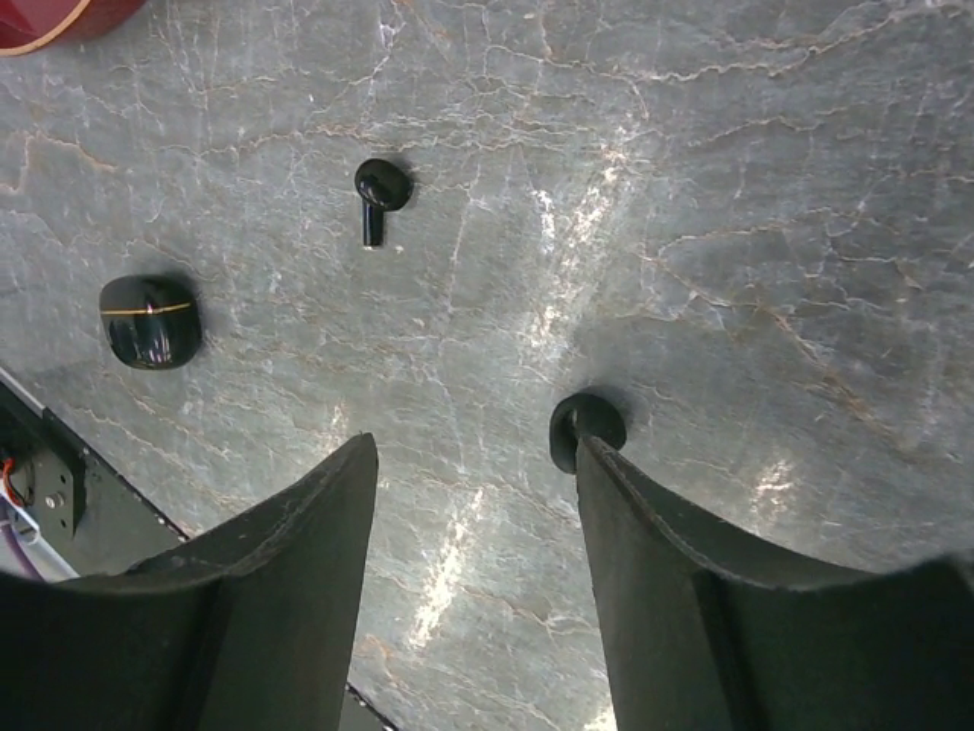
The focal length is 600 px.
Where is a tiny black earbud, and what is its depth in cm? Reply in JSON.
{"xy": [384, 186], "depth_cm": 19.3}
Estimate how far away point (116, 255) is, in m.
0.298
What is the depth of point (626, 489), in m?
0.105
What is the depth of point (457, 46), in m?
0.178
